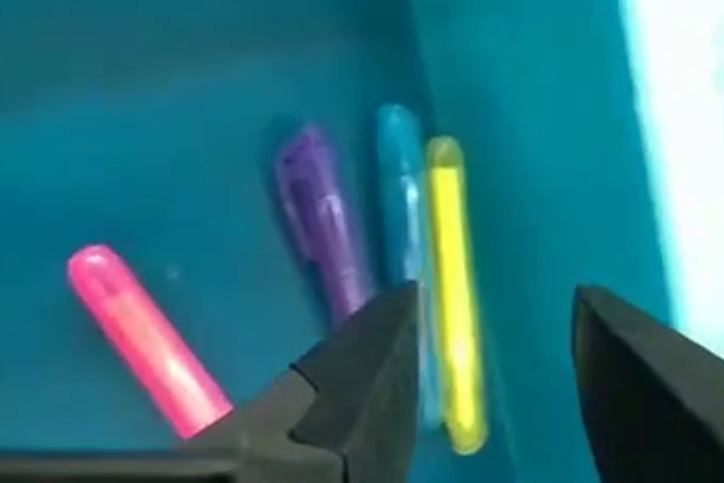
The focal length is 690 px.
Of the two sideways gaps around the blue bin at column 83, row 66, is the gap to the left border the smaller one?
Yes

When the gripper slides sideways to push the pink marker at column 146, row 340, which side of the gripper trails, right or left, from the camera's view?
Right

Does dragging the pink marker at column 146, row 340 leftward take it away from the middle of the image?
Yes

